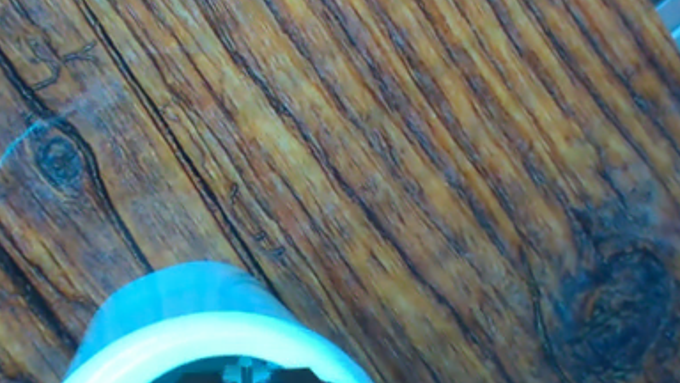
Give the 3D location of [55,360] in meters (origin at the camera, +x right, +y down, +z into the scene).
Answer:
(-0.137, 0.082, 0.379)

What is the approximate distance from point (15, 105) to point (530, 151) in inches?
10.11

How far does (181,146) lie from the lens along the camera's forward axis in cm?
37.9

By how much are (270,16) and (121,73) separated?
0.249 ft

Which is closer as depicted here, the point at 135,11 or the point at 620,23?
the point at 135,11

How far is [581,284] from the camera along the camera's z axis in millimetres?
442

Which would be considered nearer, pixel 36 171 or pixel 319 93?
pixel 36 171

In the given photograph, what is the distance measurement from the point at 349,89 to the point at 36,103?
15.0 centimetres

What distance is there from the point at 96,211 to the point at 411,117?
162mm

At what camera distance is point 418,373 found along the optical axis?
1.398 ft

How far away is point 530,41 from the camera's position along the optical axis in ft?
1.36

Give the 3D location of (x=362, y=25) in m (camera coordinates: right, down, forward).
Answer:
(0.011, -0.081, 0.392)

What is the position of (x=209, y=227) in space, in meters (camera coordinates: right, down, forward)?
(-0.064, 0.018, 0.388)

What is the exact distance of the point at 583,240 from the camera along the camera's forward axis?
0.44m

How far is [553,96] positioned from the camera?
0.42 meters

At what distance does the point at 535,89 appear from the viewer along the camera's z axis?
0.42 meters

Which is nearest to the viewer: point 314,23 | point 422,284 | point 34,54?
point 34,54

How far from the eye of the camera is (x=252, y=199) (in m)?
0.39

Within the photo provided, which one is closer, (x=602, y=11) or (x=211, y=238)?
(x=211, y=238)

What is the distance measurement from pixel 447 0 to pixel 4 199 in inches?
9.23

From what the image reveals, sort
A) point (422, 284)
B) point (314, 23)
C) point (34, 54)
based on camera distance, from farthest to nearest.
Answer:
point (422, 284)
point (314, 23)
point (34, 54)

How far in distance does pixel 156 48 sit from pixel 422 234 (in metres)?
0.16

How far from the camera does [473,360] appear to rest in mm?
433
